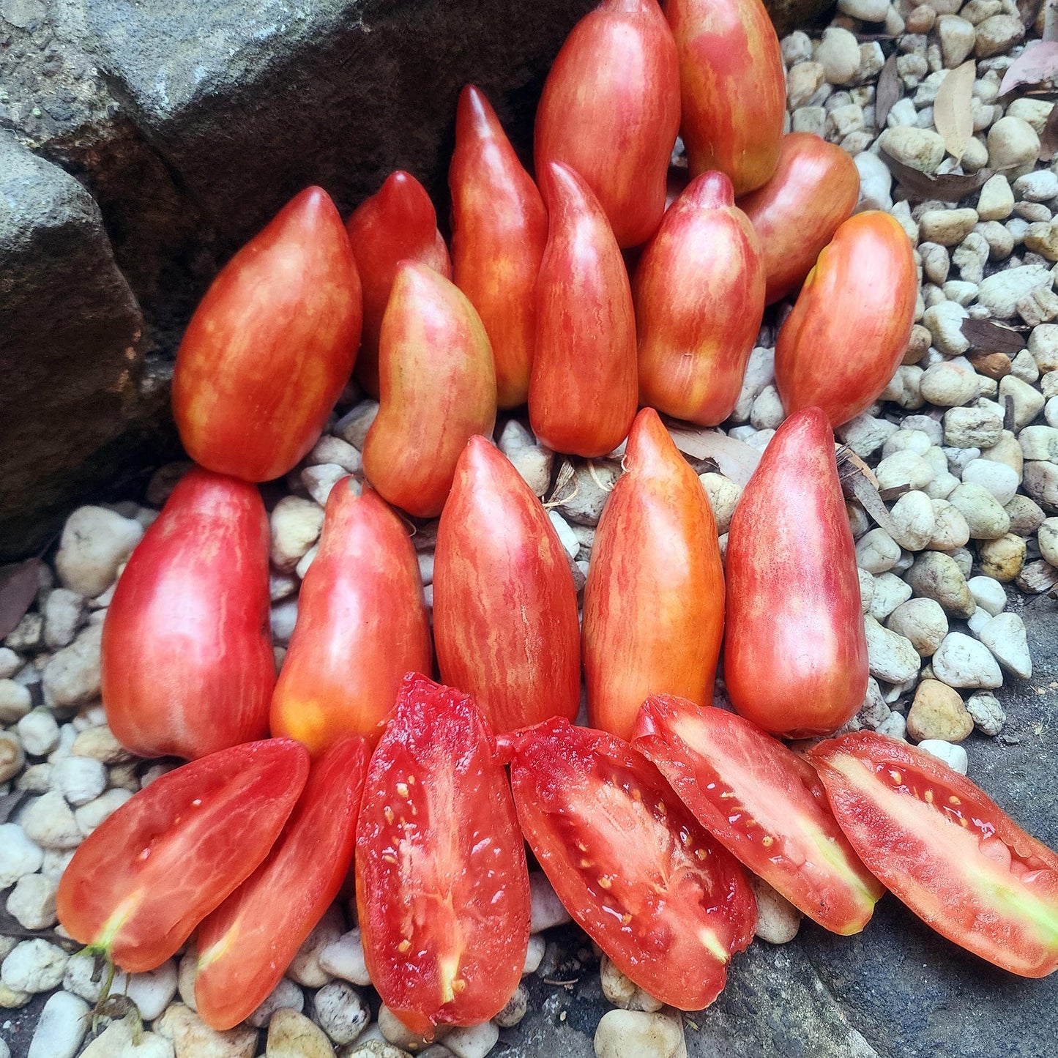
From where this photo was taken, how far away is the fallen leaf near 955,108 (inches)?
About 20.5 inches.
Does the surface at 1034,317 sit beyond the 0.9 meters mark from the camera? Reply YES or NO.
NO.
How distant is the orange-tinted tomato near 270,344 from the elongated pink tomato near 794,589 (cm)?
About 18.2 centimeters.
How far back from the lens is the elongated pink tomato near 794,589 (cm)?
About 39.3 centimeters.
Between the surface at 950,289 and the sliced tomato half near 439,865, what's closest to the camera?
The sliced tomato half near 439,865.
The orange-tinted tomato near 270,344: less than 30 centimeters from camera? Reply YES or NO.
NO.
